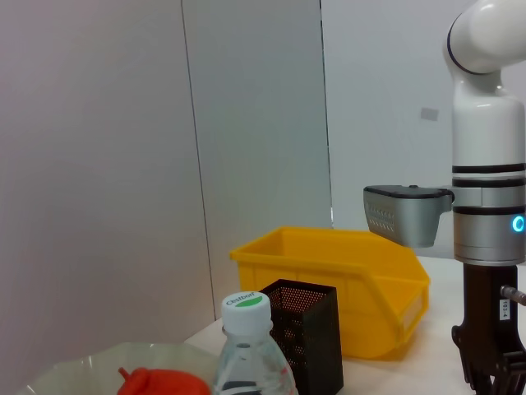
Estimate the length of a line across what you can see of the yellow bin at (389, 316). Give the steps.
Real size ≈ 23.4 cm
Edge pixels: (270, 233), (415, 326)
Size in the image = √((415 − 270)² + (326 − 233)²) = 172 px
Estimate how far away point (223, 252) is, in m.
0.737
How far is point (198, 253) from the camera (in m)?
0.691
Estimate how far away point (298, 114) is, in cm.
91.3
